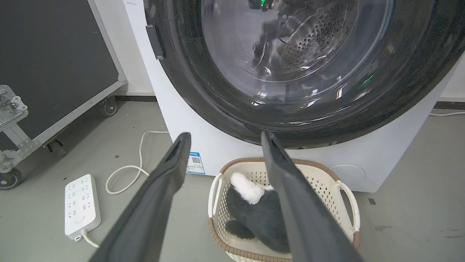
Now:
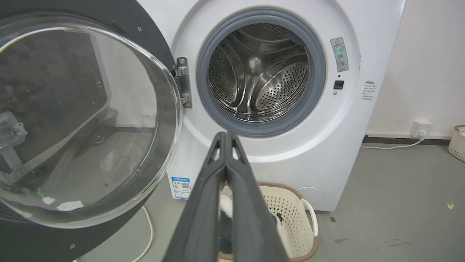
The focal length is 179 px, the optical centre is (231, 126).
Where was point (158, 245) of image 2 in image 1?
[169, 223]
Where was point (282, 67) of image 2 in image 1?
[315, 10]
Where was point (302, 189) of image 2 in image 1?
[338, 167]
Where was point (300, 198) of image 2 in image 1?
[335, 180]
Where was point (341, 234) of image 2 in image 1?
[382, 220]
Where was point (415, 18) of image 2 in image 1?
out of view
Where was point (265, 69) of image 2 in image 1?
[291, 14]
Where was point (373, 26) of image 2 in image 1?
out of view
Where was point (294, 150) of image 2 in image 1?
hidden
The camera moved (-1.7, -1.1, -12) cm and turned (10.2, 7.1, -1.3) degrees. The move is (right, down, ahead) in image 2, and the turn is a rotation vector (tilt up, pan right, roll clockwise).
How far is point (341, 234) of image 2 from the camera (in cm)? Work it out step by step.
Match in image 1: (382, 220)
Lens distortion: too large to triangulate
Estimated depth ≈ 58.9 cm
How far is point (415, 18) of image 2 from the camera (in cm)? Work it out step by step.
Match in image 1: out of view, so can't triangulate
Estimated depth ≈ 76.1 cm
